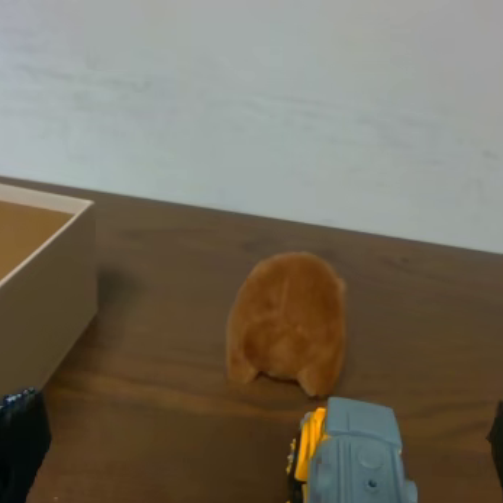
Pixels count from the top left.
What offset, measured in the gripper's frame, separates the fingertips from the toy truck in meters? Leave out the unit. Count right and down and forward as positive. (+0.039, +0.113, +0.081)
